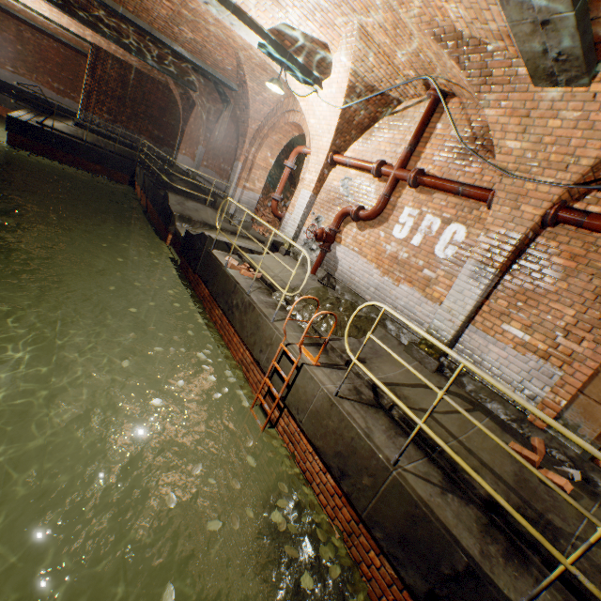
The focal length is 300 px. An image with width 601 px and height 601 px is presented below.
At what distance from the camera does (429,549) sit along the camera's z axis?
265 cm

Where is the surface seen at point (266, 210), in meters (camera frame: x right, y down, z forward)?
(-1.64, -4.30, 14.40)

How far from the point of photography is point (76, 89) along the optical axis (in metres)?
22.2

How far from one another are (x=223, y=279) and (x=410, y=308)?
12.7 ft

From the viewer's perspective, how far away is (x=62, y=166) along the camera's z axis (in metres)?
14.6

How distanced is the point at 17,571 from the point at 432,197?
31.3 ft

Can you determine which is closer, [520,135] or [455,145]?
[520,135]

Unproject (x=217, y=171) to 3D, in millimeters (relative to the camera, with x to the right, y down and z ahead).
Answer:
(-3753, -5831, 13570)

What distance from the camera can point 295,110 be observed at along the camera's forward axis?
9.25m

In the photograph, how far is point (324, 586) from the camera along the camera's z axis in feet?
11.5

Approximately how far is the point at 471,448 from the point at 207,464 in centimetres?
480

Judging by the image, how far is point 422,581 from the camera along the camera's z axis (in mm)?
2660

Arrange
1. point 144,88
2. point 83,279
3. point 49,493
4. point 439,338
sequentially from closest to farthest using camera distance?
point 439,338, point 49,493, point 83,279, point 144,88

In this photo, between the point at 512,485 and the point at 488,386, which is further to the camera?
the point at 488,386

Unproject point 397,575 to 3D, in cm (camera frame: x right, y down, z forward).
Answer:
(94, 264, 289)

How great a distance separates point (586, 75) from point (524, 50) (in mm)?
680

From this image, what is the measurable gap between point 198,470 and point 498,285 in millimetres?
4849

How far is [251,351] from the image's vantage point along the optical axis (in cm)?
523

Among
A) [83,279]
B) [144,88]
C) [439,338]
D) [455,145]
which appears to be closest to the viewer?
[439,338]

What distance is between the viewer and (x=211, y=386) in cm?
630

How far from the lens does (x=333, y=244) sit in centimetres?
735

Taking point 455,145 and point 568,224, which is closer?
point 568,224

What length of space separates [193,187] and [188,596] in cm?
1455
